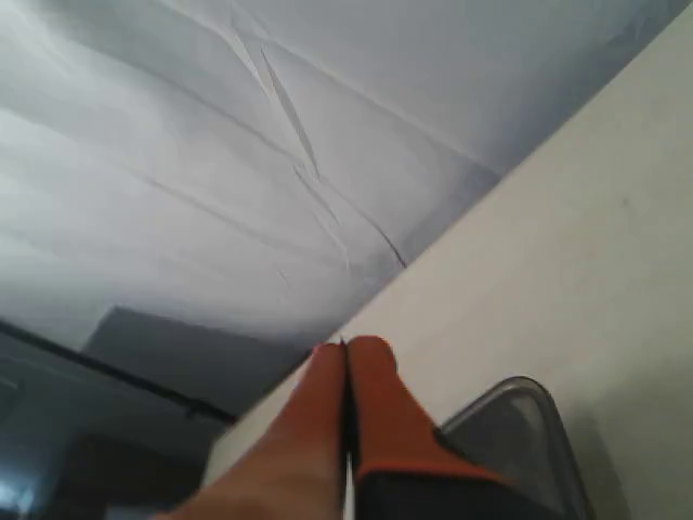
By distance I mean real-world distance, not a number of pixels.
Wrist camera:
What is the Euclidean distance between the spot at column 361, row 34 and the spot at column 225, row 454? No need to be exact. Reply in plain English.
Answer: Going straight from the spot at column 361, row 34 to the spot at column 225, row 454 covers 91cm.
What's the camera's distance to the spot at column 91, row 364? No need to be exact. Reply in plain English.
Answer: From where the picture was taken, the spot at column 91, row 364 is about 116cm away.
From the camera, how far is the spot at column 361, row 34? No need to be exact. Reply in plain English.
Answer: In this image, the depth of the spot at column 361, row 34 is roughly 64cm.
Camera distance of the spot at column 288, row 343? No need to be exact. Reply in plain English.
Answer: The camera sees the spot at column 288, row 343 at a depth of 105cm.
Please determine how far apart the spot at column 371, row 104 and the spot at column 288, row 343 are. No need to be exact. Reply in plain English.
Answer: The Euclidean distance from the spot at column 371, row 104 to the spot at column 288, row 343 measures 54cm.
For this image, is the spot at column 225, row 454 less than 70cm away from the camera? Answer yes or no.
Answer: no
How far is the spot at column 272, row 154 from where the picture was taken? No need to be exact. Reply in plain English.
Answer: The spot at column 272, row 154 has a depth from the camera of 76cm.
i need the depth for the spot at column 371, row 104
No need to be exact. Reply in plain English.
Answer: Relative to the camera, the spot at column 371, row 104 sits at a depth of 70cm.
